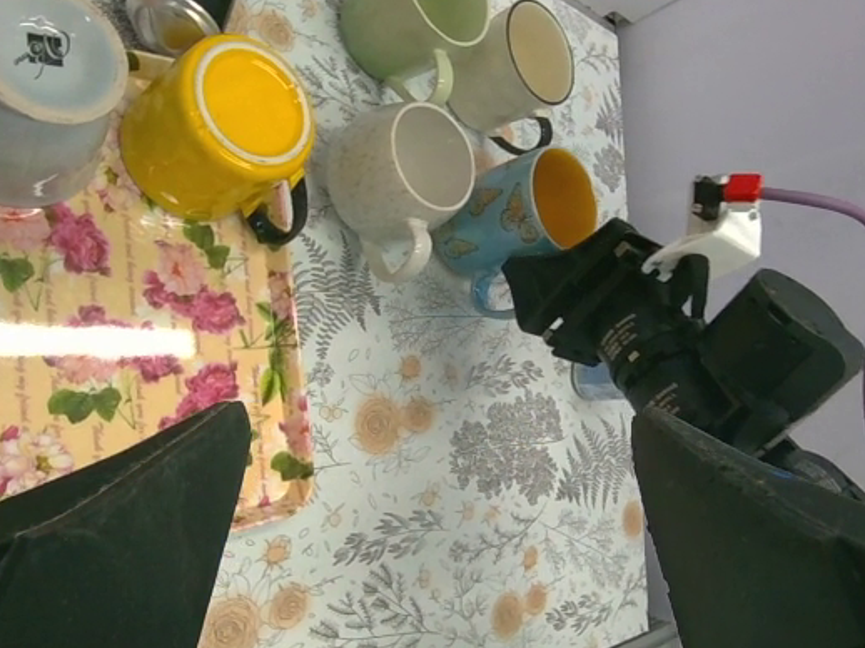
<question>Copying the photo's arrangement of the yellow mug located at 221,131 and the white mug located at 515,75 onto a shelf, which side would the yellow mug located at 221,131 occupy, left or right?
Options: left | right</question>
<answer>left</answer>
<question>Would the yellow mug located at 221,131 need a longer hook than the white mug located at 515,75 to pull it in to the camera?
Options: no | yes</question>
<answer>no</answer>
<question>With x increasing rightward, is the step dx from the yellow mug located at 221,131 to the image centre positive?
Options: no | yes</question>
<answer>yes</answer>
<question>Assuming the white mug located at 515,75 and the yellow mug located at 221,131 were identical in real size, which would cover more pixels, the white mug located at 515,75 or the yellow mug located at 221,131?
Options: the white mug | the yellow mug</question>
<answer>the yellow mug</answer>
